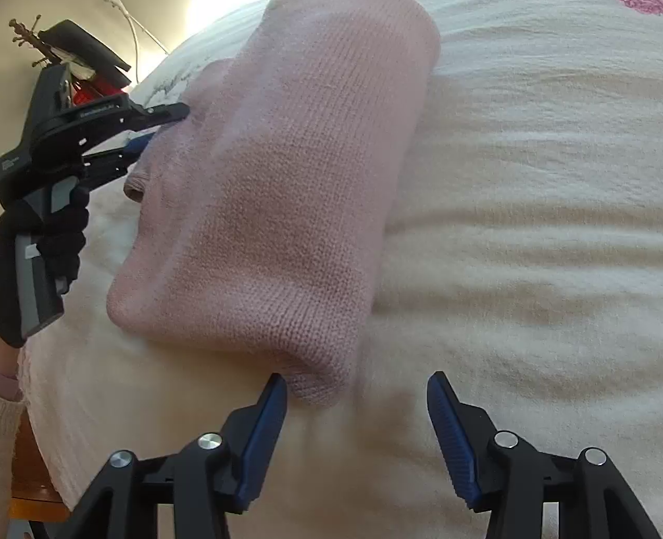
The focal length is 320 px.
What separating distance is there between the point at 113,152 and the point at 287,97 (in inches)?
9.00

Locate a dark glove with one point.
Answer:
(2, 275)

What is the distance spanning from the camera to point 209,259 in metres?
0.15

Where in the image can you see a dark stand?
(71, 51)

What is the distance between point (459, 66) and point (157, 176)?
0.814 ft

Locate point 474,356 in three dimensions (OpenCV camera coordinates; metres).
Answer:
(0.062, 0.038, 0.126)

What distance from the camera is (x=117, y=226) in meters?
0.33

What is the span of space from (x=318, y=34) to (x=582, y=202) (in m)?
0.16

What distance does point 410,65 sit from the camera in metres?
0.15

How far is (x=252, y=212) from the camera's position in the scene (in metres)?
0.14

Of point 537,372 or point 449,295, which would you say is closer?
point 537,372

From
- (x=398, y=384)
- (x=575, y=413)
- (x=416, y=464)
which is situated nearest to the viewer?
(x=575, y=413)

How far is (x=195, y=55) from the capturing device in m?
0.45

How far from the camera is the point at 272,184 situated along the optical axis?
0.440 ft

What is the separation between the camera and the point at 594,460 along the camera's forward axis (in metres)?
0.05

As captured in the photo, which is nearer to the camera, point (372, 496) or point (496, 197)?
point (372, 496)

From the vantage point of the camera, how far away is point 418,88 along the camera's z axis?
16.1 cm

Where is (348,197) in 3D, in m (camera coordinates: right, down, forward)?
(0.007, -0.031, 0.137)

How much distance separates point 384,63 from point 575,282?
0.14m
